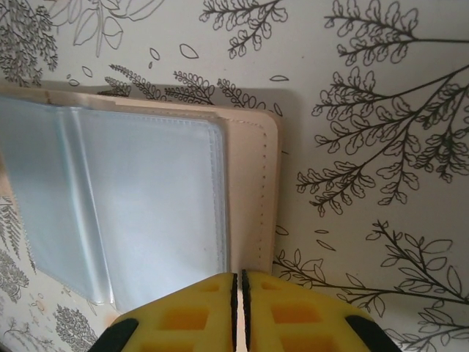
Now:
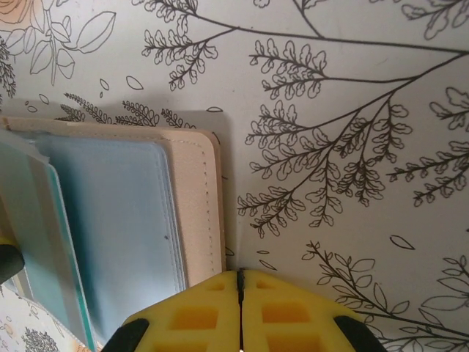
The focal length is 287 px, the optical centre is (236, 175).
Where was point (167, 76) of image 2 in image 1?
[227, 43]
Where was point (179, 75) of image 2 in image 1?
[241, 42]
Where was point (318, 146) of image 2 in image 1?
[397, 116]
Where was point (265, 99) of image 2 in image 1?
[339, 65]
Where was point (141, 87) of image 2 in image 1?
[196, 56]
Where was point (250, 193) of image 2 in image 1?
[312, 169]
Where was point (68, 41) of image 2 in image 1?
[117, 8]
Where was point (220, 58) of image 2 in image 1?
[289, 21]
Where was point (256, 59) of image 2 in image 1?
[333, 20]
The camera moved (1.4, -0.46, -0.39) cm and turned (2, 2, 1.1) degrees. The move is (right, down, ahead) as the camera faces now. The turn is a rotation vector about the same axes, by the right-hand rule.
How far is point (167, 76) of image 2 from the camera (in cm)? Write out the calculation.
Match in image 1: (227, 43)
Lens distortion: small
Without the rotation = (227, 43) rotated by (-2, -2, -1.1) degrees = (215, 55)
Shift in x = 215 - 167 = 48 px
Pixels from centre = 215 - 236 = -21 px
Depth = (focal length * move right - pixels from centre * move ahead) / shift = (287 * 1.4 - (-21) * (-0.39)) / 48 = (401.8 - 8.19) / 48 = 393.61 / 48 = 8.2 cm
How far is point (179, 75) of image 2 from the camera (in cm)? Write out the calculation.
Match in image 1: (241, 42)
Lens distortion: small
Without the rotation = (241, 42) rotated by (-2, -2, -1.1) degrees = (229, 54)
Shift in x = 229 - 179 = 50 px
Pixels from centre = 229 - 236 = -7 px
Depth = (focal length * move right - pixels from centre * move ahead) / shift = (287 * 1.4 - (-7) * (-0.39)) / 50 = (401.8 - 2.73) / 50 = 399.07 / 50 = 8.0 cm
